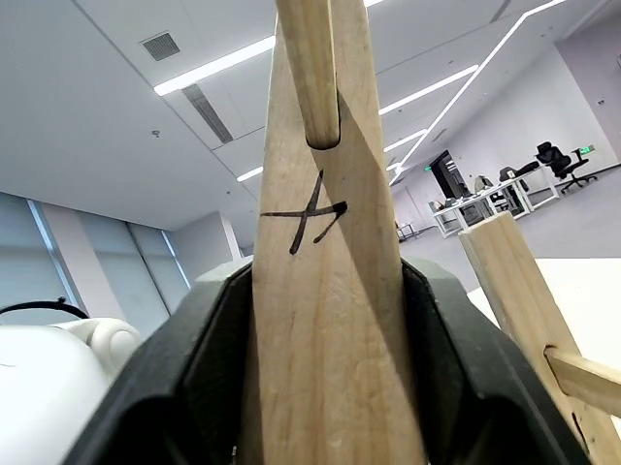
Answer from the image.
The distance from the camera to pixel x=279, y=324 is 76 mm.
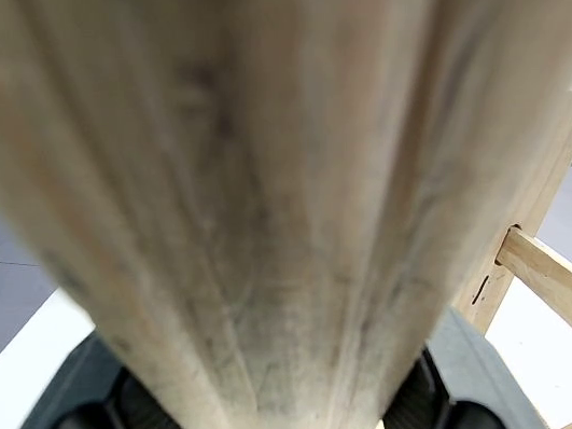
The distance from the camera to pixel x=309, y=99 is 41 mm.
